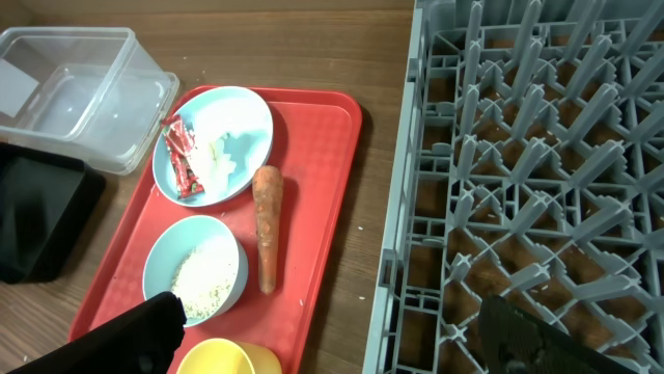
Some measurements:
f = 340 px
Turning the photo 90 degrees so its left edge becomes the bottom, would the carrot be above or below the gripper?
below

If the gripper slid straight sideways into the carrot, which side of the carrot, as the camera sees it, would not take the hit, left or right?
left

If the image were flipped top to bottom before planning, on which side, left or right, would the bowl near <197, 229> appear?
left

